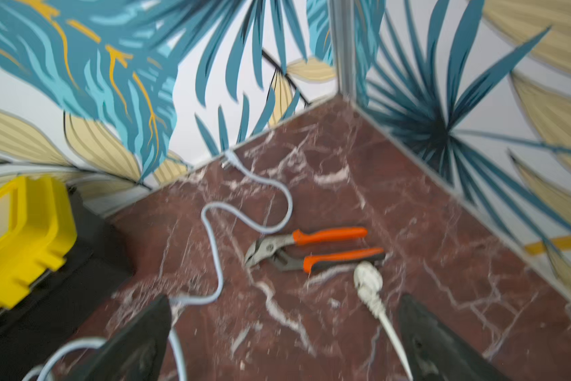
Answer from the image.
the pliers separation from fingertips = 10.6 inches.
sideways offset of the yellow box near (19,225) from fingertips = 12.5 inches to the left.
tool tip to the yellow box along axis = 6.0 inches.
